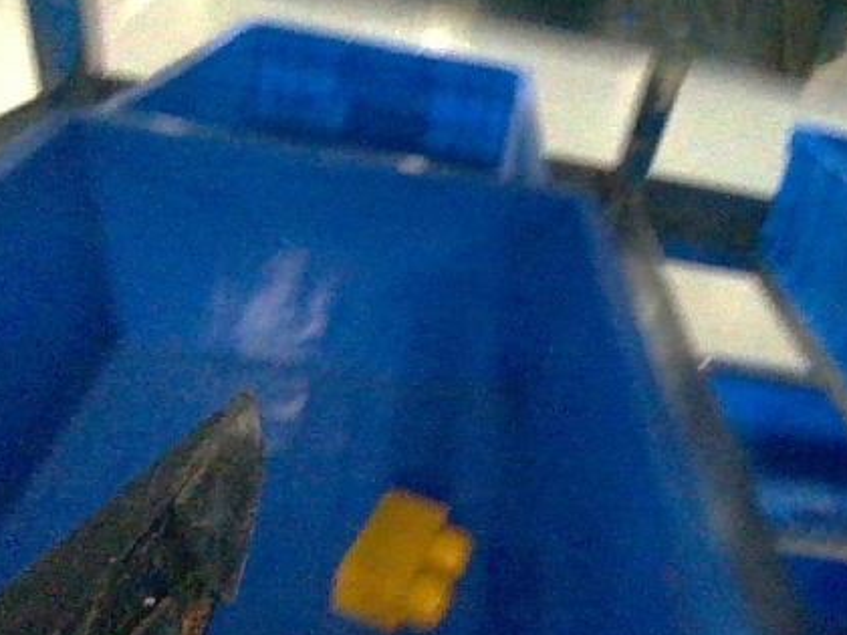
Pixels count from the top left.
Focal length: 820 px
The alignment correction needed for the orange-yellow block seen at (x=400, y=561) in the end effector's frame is 7.1 centimetres left and 29.0 centimetres down.
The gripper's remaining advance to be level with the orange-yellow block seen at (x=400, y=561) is 21.6 centimetres.
